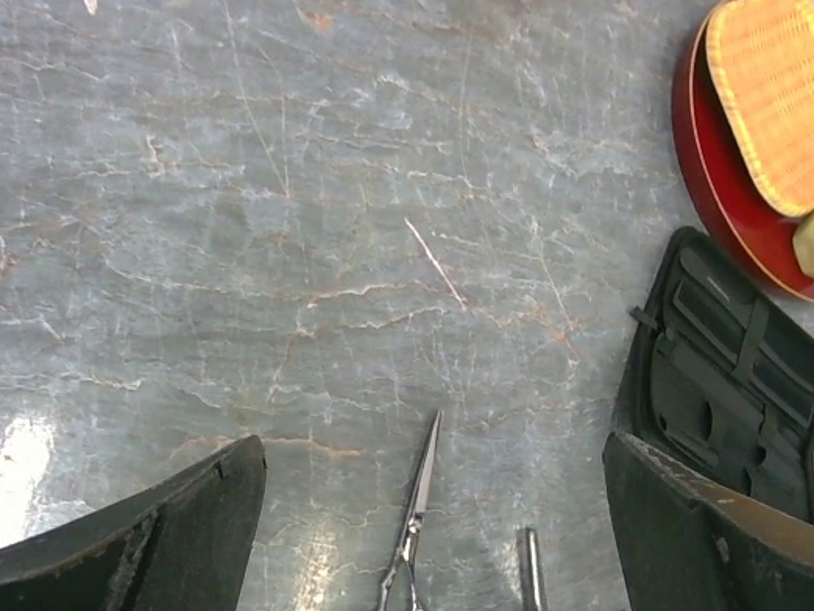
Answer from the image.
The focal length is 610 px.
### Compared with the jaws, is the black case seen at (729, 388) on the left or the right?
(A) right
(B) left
(A)

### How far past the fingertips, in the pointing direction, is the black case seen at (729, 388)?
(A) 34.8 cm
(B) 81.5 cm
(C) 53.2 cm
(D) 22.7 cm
(D)

